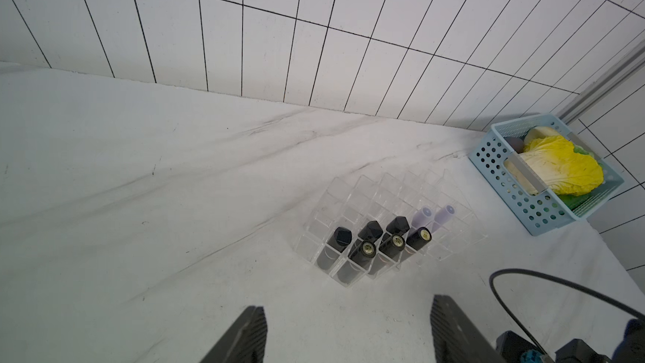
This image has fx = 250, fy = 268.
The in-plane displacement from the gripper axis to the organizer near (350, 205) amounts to 2.4 cm right and 12.4 cm down.
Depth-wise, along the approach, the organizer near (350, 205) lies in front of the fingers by 25.2 cm.
